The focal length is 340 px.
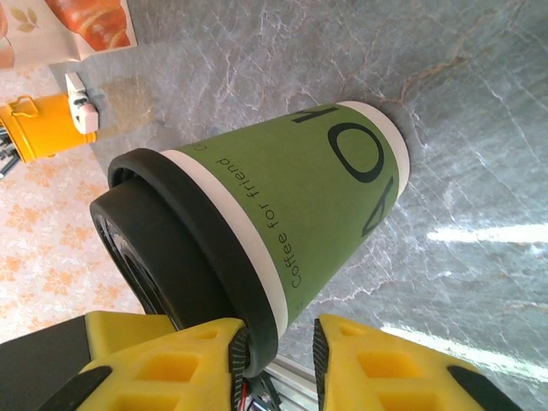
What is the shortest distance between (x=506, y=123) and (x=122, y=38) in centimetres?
31.4

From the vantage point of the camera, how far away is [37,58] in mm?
264

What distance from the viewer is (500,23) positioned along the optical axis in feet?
0.365

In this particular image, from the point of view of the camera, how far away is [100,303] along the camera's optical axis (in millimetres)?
702

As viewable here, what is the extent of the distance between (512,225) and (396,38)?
0.091 metres

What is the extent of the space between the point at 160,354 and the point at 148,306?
2.72 inches

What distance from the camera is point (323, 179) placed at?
4.52 inches

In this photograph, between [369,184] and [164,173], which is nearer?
[164,173]

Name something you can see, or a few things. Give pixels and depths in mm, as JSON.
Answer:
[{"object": "black lid", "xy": [171, 248], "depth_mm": 88}, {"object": "takeout coffee", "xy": [290, 197], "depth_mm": 104}]

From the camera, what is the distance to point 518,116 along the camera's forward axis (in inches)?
4.67

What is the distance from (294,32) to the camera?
0.576ft

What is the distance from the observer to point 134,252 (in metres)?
0.087

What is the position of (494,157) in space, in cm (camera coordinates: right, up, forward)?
(8.5, 1.8, 13.0)

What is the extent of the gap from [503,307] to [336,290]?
11.2cm

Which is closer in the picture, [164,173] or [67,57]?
[164,173]

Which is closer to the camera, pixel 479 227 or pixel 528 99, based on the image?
pixel 528 99

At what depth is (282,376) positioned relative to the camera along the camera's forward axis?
0.407m

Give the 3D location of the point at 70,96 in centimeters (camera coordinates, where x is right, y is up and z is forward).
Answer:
(-32.0, 16.5, 51.3)
